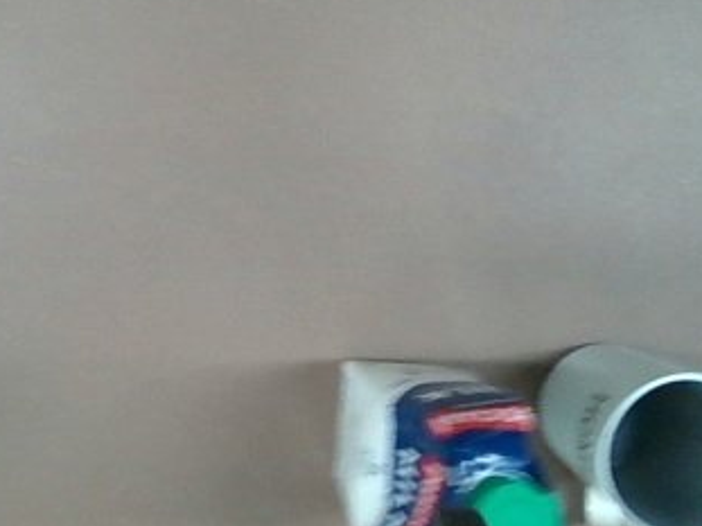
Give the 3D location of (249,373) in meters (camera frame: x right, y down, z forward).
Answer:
(-0.061, 0.065, 0.514)

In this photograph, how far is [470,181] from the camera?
1.706 ft

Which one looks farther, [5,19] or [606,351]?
[606,351]

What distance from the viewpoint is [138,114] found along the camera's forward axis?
0.492m

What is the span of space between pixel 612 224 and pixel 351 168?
156mm

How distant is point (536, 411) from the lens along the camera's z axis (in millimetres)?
540

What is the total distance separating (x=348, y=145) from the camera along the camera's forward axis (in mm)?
509

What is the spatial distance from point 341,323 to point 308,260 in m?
0.042

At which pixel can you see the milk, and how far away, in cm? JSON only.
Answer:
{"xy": [423, 472], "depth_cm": 38.0}

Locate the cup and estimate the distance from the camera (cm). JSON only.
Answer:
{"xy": [660, 457], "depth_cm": 52.5}

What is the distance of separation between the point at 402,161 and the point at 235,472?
208mm

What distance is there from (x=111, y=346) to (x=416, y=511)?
0.703 ft

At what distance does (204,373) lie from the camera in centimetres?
51.1

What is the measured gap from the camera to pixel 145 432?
1.672 ft

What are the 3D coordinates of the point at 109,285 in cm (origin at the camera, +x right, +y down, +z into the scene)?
(-14.1, 1.3, 49.9)

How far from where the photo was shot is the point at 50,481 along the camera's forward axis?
1.658ft

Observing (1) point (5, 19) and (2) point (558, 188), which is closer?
(1) point (5, 19)

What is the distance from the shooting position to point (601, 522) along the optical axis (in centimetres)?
51.4
